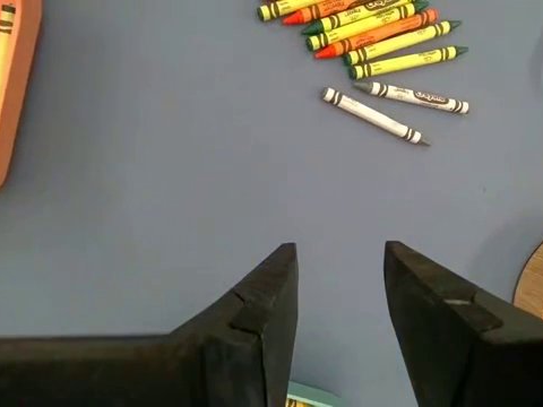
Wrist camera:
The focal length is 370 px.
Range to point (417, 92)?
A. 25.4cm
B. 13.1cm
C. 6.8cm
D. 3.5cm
A.
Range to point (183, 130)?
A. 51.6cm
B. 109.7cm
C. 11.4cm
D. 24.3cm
D.
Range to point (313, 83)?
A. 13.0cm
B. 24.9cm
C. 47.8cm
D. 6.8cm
B.
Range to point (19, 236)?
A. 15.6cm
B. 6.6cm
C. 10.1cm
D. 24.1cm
D.
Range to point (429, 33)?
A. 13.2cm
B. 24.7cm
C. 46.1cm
B.
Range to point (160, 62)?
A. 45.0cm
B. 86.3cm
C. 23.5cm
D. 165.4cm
C.
